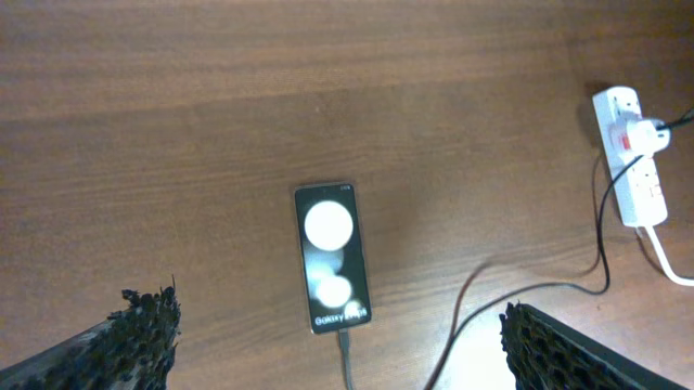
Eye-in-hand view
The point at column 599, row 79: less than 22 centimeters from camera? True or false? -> False.
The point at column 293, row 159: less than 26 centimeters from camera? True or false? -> False.
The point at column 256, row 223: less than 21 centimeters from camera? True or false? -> False.
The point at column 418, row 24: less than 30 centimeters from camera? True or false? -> False.
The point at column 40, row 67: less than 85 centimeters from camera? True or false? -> True.
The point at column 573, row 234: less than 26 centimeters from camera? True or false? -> False.
